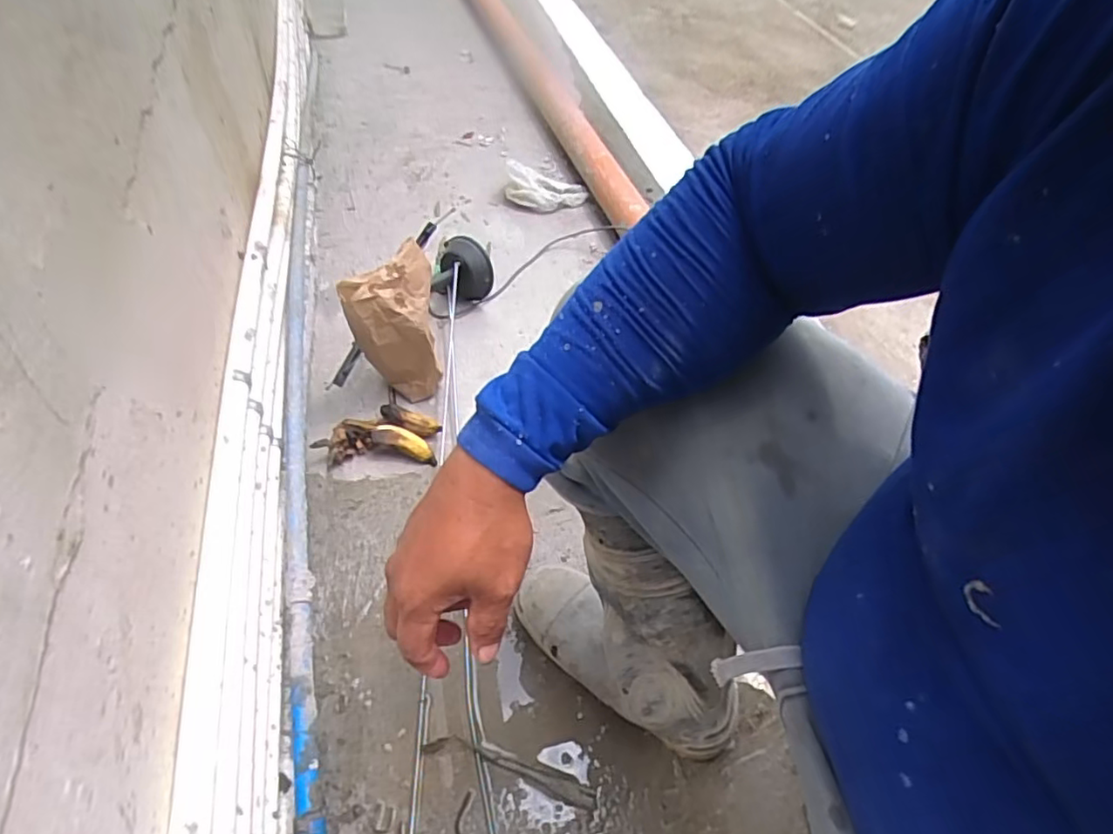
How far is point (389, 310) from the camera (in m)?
0.89
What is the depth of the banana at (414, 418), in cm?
93.5
